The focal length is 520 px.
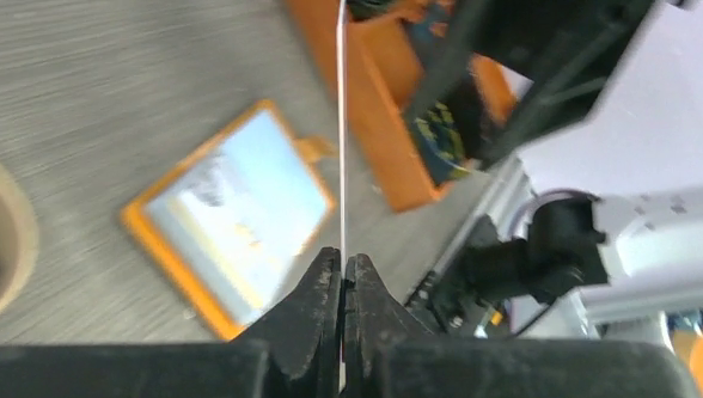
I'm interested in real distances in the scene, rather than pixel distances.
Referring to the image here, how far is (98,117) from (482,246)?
1.331 feet

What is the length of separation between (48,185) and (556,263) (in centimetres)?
41.3

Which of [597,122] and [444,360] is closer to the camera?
[444,360]

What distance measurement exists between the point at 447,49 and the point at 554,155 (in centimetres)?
61.5

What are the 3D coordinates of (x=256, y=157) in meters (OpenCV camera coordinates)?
(-0.067, -0.029, 0.363)

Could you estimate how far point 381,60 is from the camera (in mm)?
525

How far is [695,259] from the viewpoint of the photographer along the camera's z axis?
0.434 metres

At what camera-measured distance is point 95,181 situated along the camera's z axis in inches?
11.06

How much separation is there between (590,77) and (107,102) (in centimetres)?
26.2

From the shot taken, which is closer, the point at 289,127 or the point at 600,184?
the point at 289,127

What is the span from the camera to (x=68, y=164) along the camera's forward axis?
10.74 inches

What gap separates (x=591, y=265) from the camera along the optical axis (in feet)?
1.522

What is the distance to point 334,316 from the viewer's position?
3.65 inches

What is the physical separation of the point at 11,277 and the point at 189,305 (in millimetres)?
113

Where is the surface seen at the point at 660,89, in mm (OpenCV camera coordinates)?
(408, -145, 679)

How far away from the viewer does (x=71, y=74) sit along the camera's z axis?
288 millimetres

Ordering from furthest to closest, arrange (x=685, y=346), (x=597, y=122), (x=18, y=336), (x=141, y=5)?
(x=685, y=346) > (x=597, y=122) > (x=141, y=5) > (x=18, y=336)

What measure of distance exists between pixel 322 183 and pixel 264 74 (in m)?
0.099

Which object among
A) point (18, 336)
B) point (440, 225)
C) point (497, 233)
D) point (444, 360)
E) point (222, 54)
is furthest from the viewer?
point (497, 233)

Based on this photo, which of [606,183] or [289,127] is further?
[606,183]

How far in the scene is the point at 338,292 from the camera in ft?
0.349

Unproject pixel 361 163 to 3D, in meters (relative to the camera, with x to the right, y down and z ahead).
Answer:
(0.009, -0.033, 0.483)

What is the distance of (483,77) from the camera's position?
590 millimetres
